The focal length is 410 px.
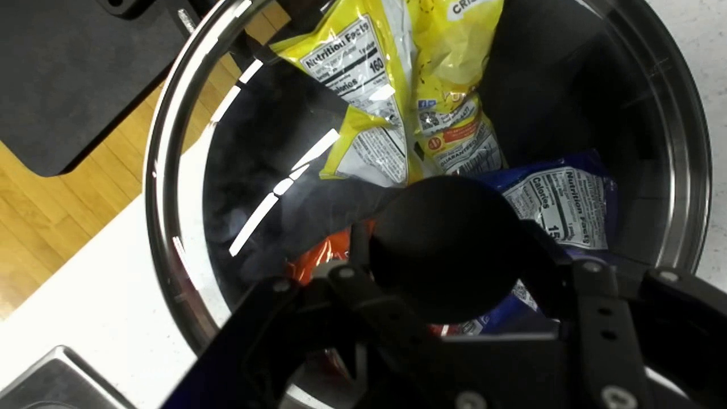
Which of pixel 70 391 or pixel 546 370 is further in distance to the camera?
pixel 70 391

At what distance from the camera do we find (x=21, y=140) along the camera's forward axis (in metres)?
0.351

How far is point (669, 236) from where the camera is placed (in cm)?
22.1

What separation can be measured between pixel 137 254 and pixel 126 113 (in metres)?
0.123

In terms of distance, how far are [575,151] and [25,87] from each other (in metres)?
0.429

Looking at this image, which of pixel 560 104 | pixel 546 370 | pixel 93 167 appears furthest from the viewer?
pixel 93 167

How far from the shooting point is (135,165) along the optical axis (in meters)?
1.207

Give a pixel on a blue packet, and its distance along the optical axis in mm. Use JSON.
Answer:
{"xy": [559, 205], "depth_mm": 239}

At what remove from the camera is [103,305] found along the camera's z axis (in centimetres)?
33.0

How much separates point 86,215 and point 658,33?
4.705 feet

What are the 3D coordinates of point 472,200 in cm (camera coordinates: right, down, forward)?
(3.9, 0.0, 15.4)

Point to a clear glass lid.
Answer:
(694, 169)

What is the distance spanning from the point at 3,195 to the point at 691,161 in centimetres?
163.5

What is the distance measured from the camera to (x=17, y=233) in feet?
4.134

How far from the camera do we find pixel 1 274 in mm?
1284

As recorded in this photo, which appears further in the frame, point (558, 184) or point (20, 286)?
point (20, 286)

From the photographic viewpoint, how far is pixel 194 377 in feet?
0.273

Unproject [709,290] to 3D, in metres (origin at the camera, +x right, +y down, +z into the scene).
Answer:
(0.089, 0.024, 0.108)

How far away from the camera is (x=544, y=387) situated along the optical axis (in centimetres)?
8.0
